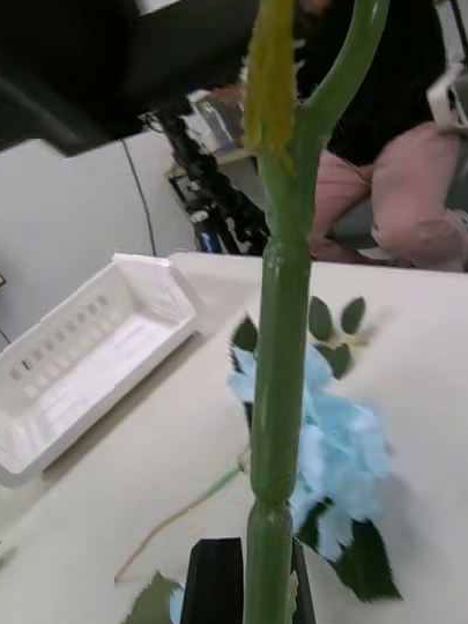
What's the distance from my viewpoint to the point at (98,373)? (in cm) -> 76.6
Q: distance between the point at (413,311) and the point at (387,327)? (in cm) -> 3.2
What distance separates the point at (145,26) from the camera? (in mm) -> 141
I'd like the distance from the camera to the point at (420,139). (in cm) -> 125.5
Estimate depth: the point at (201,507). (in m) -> 0.420
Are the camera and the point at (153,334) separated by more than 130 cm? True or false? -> false
